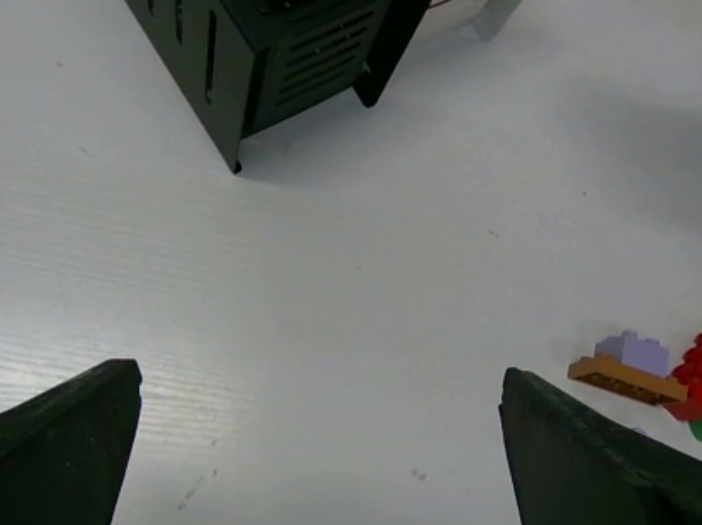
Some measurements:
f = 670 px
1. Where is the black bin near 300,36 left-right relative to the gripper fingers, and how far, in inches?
0.6 in to the left.
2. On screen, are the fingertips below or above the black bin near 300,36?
Below.
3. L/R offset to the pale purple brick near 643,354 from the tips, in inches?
7.3 in to the right.
